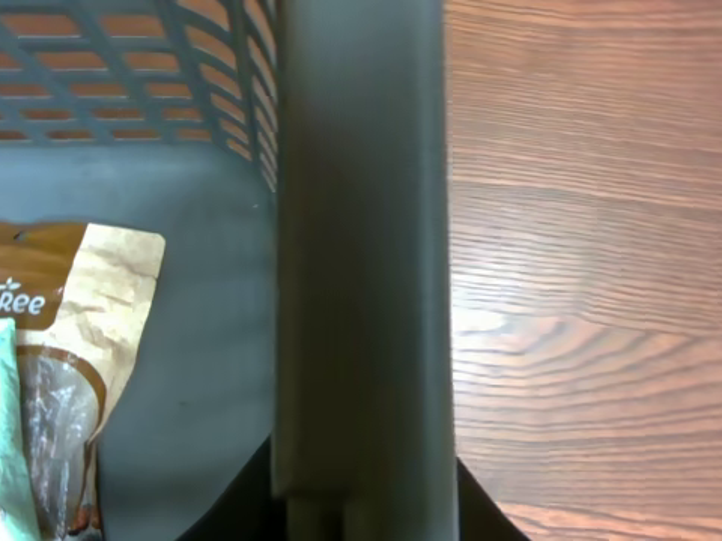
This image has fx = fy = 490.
Query: Please determine whether the point at (75,289) is closer to the camera than the point at (667,374). Write 1 for yes and 0 for no.
Result: 1
Query: i need the depth for the PanTree pouch near (27,286)
Roughly is fine. Write numbers in words.
Result: Twenty-six centimetres.
Query: Depth to the point at (473,197), please. Roughly is fine. Write numbers in words.
Result: Thirty-three centimetres.
Query: I want to know how far the point at (30,313) is from the camera. Roughly is fine. Write numbers in words.
Result: Twenty-five centimetres.
Query: Need depth of the point at (15,184) from the camera. Roughly is fine. Write numbers in words.
Result: Twenty-nine centimetres.
Query: What's the camera depth reading for the point at (190,403)? Roughly is fine. Write numbers in words.
Result: Twenty-eight centimetres.
Query: Is the point at (208,478) less than 20 centimetres out from the lens? Write 1 for yes and 0 for no.
Result: 0
